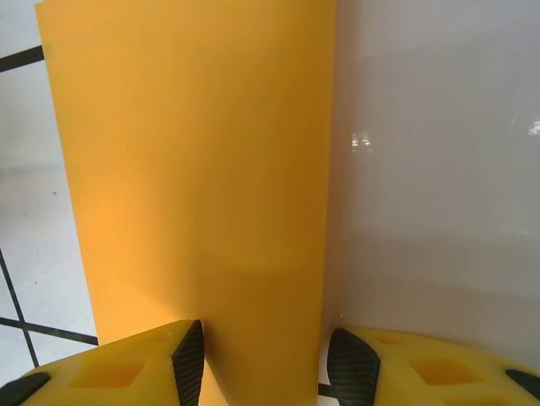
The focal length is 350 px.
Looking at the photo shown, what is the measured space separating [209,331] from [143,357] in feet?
0.09

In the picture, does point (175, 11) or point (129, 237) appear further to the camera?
point (129, 237)

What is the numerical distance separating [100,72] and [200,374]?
3.22 inches

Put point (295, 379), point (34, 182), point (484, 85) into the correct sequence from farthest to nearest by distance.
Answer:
point (34, 182), point (295, 379), point (484, 85)

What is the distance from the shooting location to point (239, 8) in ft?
0.22

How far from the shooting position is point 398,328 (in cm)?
7.5

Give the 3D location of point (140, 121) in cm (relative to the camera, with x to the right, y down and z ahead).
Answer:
(-3.1, -2.0, 8.4)

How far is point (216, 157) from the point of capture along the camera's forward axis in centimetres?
7.7

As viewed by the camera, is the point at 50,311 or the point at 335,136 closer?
the point at 335,136

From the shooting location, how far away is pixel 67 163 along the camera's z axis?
99mm

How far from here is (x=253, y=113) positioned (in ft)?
0.23

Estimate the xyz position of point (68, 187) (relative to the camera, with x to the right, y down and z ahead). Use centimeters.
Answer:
(-6.0, -0.4, 10.3)

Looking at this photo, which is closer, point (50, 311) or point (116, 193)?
point (116, 193)

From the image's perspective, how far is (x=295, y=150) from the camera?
71 millimetres

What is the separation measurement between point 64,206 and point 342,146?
87mm

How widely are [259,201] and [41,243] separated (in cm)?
8.7

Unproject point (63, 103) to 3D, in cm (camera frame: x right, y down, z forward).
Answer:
(-5.6, -2.7, 9.3)

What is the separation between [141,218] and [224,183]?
0.095ft

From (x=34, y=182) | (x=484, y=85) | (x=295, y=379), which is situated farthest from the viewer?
(x=34, y=182)

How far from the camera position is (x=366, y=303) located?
76 millimetres

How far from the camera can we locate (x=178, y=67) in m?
0.08

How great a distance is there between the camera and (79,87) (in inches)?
3.49
